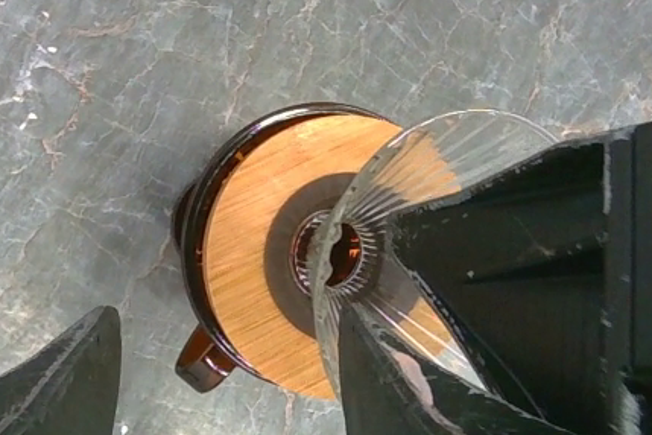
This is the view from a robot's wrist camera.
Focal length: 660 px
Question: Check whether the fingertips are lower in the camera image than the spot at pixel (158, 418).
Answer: no

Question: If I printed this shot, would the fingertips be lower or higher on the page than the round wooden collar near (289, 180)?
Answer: lower

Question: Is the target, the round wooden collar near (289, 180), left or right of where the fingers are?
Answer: right

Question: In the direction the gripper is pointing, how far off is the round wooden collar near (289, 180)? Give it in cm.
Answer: 7.7

